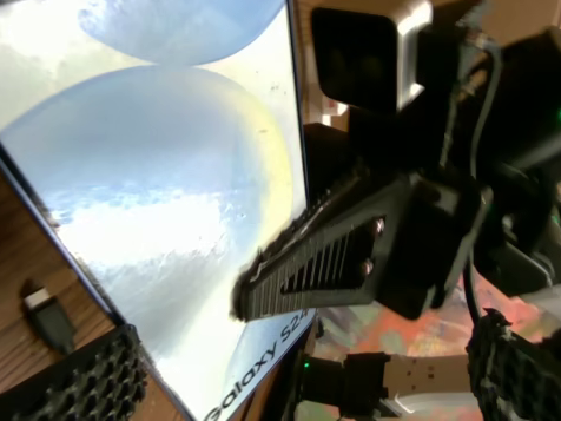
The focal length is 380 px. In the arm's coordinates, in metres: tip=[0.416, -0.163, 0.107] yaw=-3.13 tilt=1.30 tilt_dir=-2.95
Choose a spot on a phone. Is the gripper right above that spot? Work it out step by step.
Phone: pixel (121, 96)
Spot straight below the gripper: (169, 321)
Offset right in the image ≈ -0.014 m
Offset up in the image ≈ 0.059 m
Image right, in the arm's axes = (cos(yaw), sin(yaw)) = (cos(-3.13), sin(-3.13)) = (-1.000, -0.012)
Image up, in the arm's axes = (-sin(yaw), cos(yaw)) = (0.012, -1.000)
Move = offset right × image right + offset up × image up = -0.014 × (-1.000, -0.012) + 0.059 × (0.012, -1.000) = (0.015, -0.059) m
New position = tip + move = (0.416, -0.163) + (0.015, -0.059) = (0.431, -0.222) m
Length of the move = √(0.015² + (-0.059)²) = 0.061 m
Lined up (within 0.02 m)? 0.061 ≥ 0.02, so no
